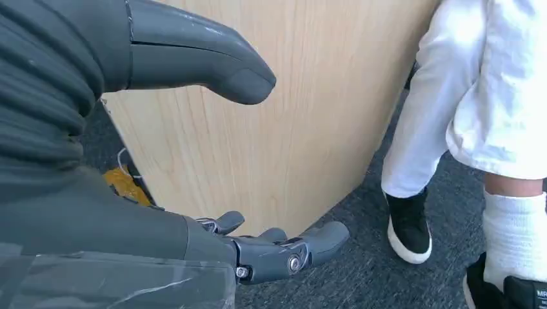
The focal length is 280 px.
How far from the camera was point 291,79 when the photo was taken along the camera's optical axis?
35.9 cm

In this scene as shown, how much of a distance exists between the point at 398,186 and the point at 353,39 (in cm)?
44.6

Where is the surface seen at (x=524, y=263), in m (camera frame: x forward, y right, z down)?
(0.432, 0.391, 0.168)

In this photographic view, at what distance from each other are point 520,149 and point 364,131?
0.306 meters

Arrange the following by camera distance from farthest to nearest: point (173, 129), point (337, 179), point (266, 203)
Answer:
point (337, 179), point (266, 203), point (173, 129)

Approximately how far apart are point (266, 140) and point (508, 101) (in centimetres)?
34.8

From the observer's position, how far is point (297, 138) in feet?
1.515

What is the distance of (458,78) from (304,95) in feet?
0.896

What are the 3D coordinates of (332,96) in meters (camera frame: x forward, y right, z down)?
(0.458, 0.096, -0.098)

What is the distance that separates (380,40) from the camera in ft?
1.468

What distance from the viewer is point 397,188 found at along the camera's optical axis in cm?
71.5

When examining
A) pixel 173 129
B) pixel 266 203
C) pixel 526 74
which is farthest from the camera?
pixel 266 203

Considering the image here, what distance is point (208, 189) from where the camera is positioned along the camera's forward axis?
0.385 m

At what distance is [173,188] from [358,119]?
412mm

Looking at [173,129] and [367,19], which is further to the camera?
[367,19]

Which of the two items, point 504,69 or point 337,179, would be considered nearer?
point 504,69

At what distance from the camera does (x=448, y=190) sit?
1.036 metres

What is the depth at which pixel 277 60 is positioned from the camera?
322 mm

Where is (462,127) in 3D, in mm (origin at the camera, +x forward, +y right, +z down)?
(456, 310, -49)

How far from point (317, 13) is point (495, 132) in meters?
0.319

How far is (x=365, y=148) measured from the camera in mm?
749

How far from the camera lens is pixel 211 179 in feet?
1.232

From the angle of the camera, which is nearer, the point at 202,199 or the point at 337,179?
the point at 202,199
